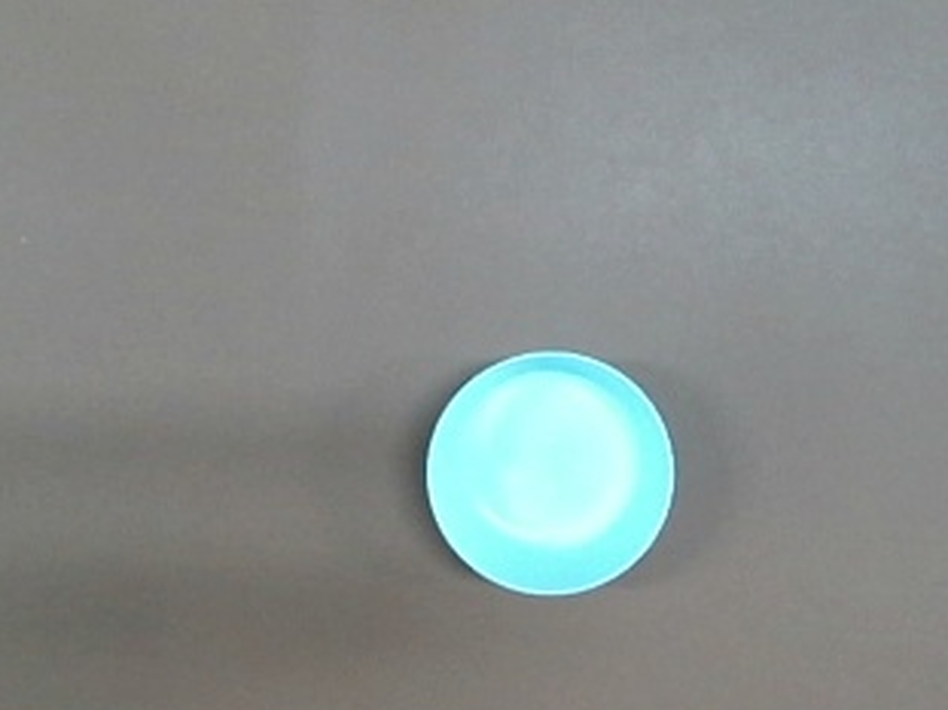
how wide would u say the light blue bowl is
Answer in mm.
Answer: 122 mm.
